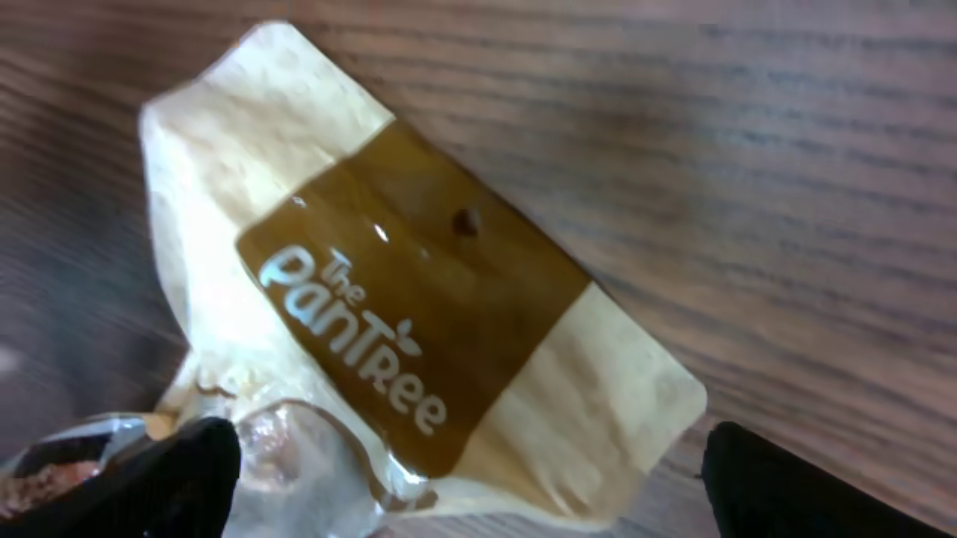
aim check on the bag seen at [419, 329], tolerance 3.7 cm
Yes
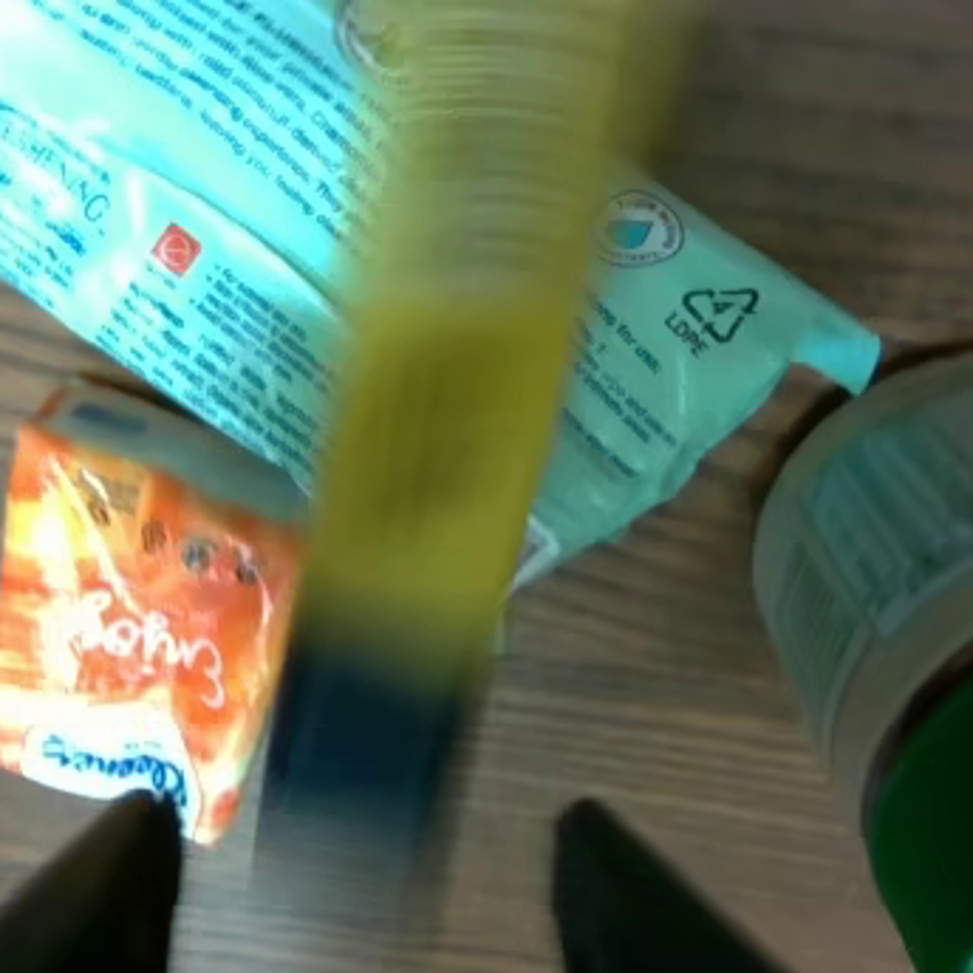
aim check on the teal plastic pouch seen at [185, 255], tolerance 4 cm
No
